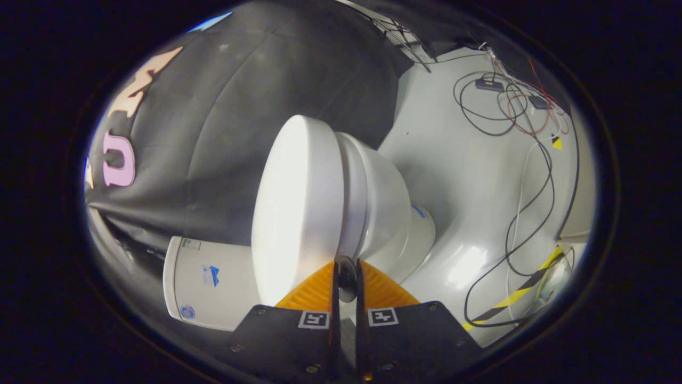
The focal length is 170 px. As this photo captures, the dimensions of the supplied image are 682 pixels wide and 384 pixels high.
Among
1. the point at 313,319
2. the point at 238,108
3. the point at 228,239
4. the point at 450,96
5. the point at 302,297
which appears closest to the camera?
the point at 313,319

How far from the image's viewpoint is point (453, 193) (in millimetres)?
489

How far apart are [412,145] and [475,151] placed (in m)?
0.282

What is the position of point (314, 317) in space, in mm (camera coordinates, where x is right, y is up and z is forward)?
(-15, -64, 63)

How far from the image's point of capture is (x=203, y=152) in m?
0.446

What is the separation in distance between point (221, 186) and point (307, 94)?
1.695 ft

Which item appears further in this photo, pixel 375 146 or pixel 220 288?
pixel 375 146

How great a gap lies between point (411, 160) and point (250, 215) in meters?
0.763

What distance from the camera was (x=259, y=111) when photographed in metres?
0.453

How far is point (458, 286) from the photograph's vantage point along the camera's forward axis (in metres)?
0.366

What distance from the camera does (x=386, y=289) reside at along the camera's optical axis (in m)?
0.096

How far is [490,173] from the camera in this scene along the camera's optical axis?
382mm

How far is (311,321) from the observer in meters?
0.060

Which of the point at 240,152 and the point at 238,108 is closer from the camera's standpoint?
the point at 238,108

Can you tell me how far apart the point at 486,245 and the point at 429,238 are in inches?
7.27

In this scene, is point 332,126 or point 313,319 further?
point 332,126

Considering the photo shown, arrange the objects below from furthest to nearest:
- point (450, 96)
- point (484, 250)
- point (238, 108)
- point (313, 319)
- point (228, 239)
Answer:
point (228, 239), point (450, 96), point (238, 108), point (484, 250), point (313, 319)

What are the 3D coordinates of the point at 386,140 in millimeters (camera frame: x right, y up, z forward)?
(199, 331, 796)

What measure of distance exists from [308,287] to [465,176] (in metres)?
0.565

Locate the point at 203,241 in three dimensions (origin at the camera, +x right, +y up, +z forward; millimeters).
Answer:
(-455, -157, 402)

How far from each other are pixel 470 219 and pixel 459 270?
176mm

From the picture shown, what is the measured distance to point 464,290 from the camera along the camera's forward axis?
0.343 metres

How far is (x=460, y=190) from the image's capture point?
468 millimetres
